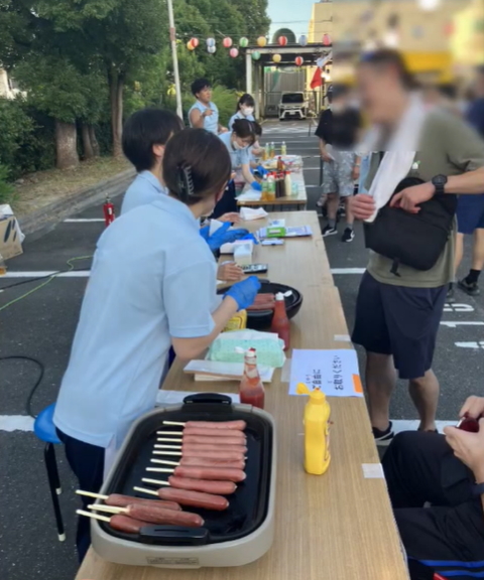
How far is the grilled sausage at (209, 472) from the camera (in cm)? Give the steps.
Edge pixels: (173, 471), (245, 476)
True span ≈ 19.0 cm
Apparent span = sqrt((245 - 173)^2 + (476 - 471)^2) = 72 px
Focal length ≈ 490 px
Distance = focal length * true span / apparent span = 490 * 19.0 / 72 = 129.3 cm
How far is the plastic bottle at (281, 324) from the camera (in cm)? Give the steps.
Edge pixels: (284, 297), (284, 347)
True span ≈ 22.4 cm
Apparent span = 347 - 297 = 50 px
Distance = focal length * true span / apparent span = 490 * 22.4 / 50 = 219.5 cm
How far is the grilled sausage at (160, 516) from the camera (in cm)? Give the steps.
Edge pixels: (127, 511), (204, 521)
True span ≈ 17.6 cm
Apparent span = sqrt((204 - 127)^2 + (521 - 511)^2) = 78 px
Distance = focal length * true span / apparent span = 490 * 17.6 / 78 = 110.6 cm
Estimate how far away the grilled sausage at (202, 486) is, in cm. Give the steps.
Edge pixels: (169, 483), (236, 489)
True span ≈ 17.3 cm
Apparent span = sqrt((236 - 169)^2 + (489 - 483)^2) = 67 px
Distance = focal length * true span / apparent span = 490 * 17.3 / 67 = 126.5 cm
